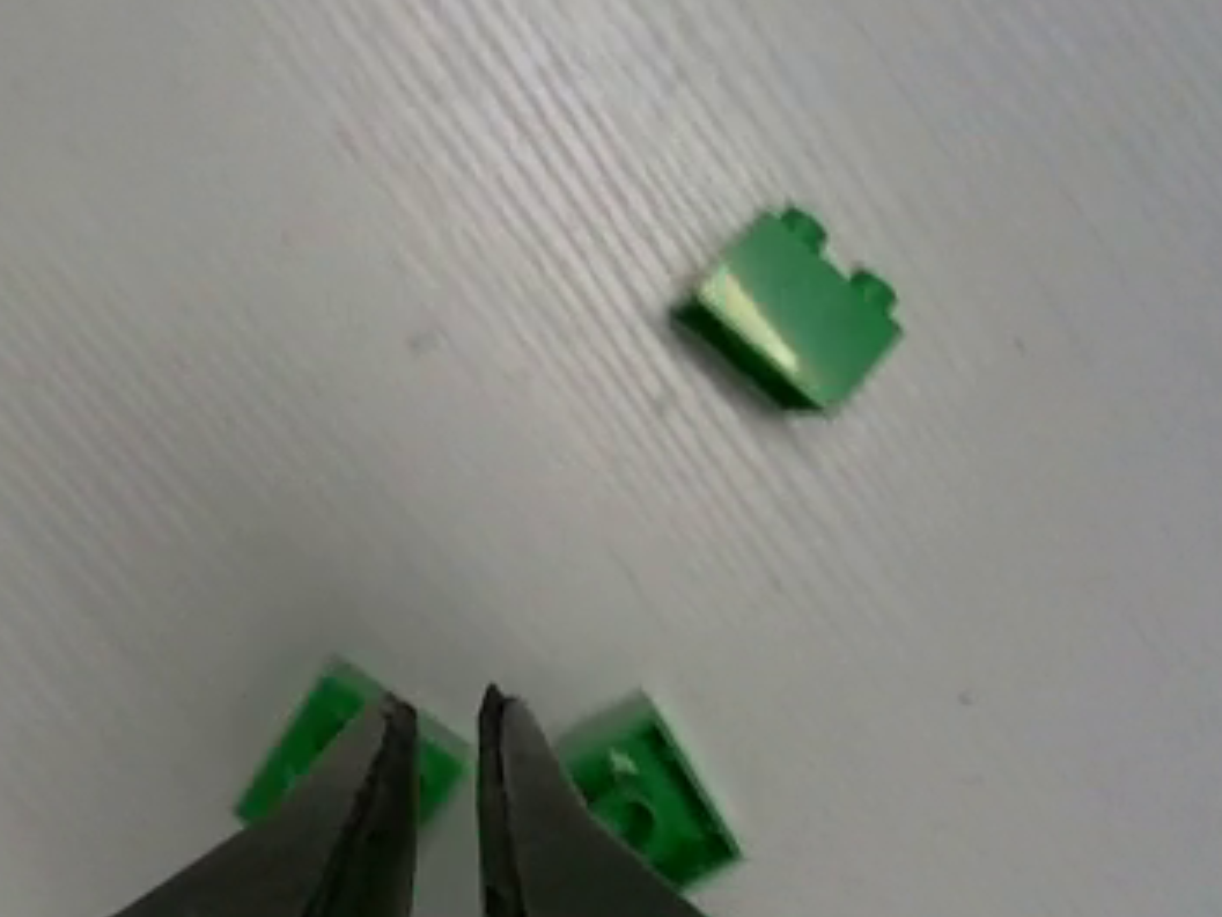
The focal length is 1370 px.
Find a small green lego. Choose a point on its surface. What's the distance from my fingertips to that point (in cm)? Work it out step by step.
Where the fingertips would meet: pixel (446, 724), depth ≈ 14.9 cm
Small green lego: pixel (800, 324), depth ≈ 22.7 cm
Forward = object depth - fingertip depth = 22.7 - 14.9 = 7.8 cm
Right of the fingertips ≈ 5.6 cm
Down from the fingertips ≈ -5.8 cm
Total distance = sqrt(forward^2 + right^2 + down^2) = sqrt(7.8^2 + 5.6^2 + (-5.8)^2) = 11.2 cm
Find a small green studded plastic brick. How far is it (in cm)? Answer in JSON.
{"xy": [282, 769], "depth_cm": 11.9}
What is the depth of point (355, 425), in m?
0.259
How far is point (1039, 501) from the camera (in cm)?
26.1
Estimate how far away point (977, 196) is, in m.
0.254
